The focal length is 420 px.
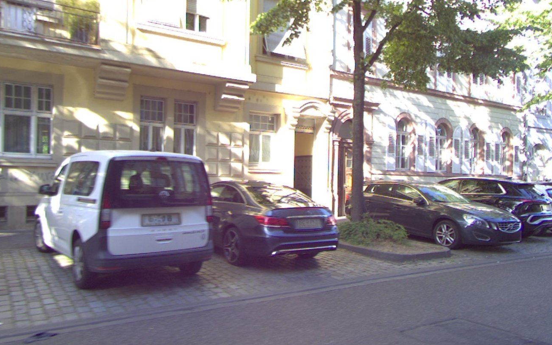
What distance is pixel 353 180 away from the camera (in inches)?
392

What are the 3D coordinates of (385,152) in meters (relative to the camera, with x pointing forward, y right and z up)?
(17.87, 4.45, 0.77)

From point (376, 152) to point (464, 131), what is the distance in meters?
6.17

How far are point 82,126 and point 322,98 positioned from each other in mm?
8615

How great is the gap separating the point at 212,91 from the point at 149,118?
219cm

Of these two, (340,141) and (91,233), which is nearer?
(91,233)

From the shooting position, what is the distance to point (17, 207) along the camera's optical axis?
986cm

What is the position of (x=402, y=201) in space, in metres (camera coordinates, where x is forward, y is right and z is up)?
(10.99, 3.16, -0.72)

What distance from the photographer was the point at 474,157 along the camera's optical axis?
2224cm

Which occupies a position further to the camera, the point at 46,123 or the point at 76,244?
the point at 46,123

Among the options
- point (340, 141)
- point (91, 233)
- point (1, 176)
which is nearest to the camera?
point (91, 233)

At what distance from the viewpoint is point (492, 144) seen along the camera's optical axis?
22.6 m

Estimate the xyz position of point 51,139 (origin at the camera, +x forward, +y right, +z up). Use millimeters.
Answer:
(10397, -5843, 837)

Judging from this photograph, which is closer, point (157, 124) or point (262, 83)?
point (157, 124)

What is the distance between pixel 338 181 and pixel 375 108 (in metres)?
3.30

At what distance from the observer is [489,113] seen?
73.9ft

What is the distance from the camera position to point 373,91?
17.5 metres

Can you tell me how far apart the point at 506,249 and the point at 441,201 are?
1.65 meters

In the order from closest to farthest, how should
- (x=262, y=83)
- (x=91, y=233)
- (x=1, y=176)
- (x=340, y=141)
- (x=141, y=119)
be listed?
(x=91, y=233) → (x=1, y=176) → (x=141, y=119) → (x=262, y=83) → (x=340, y=141)

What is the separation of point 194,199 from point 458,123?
18.3 meters

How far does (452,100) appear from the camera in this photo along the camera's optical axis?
20.7 metres

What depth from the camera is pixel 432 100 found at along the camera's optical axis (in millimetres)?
19793

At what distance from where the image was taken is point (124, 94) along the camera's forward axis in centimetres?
1154
